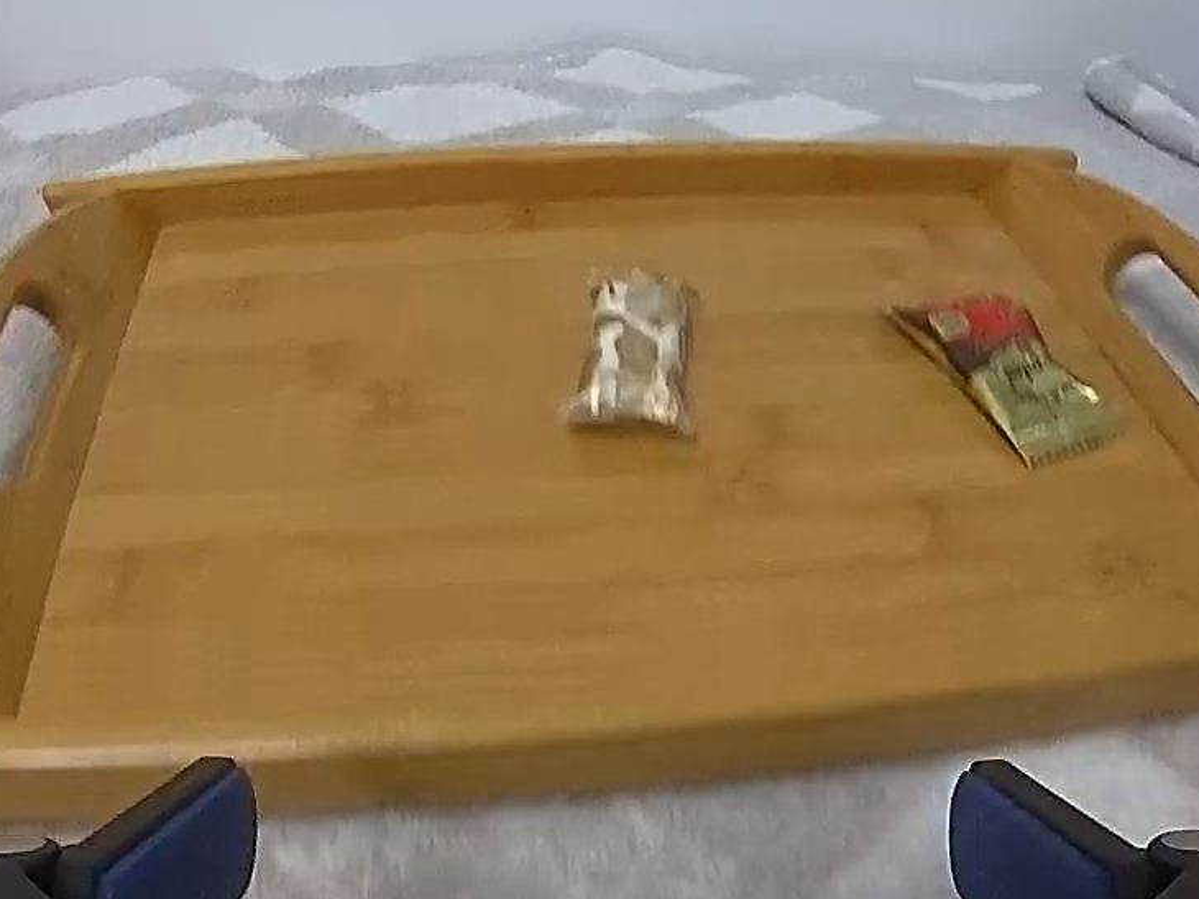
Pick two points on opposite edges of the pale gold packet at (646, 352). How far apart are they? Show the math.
Actual size ≈ 2.8 cm
Edge pixels: (586, 348), (689, 356)
Size in the image = √((689 - 586)² + (356 - 348)²) = 103 px
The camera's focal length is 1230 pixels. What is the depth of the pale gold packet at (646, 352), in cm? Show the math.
Distance = focal length × actual size / size in the image = 1230 × 2.8 / 103 = 33.4 cm
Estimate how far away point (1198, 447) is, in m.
0.317
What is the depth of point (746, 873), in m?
0.228
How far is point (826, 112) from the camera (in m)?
0.561
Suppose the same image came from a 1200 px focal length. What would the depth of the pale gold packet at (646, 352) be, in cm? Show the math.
Distance = focal length × actual size / size in the image = 1200 × 2.8 / 103 = 32.6 cm
